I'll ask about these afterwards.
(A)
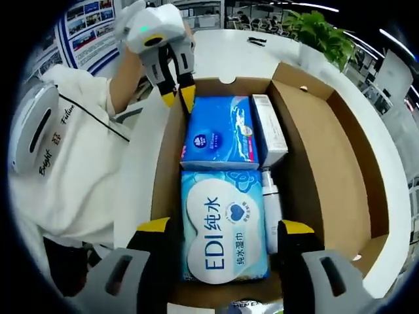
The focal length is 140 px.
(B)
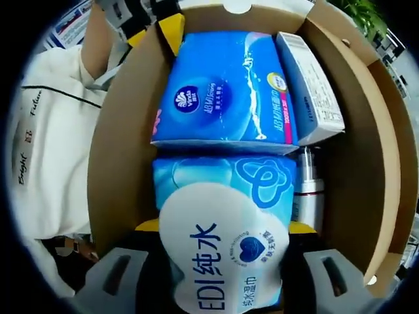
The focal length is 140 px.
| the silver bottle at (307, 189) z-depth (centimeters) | 9.4 |
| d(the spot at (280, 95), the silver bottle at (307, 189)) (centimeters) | 7.5 |
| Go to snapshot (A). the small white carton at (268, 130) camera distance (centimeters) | 17.7 |
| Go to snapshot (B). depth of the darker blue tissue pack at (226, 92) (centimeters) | 7.8 |
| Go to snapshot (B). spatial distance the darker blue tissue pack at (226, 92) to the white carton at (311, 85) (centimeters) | 6.3 |
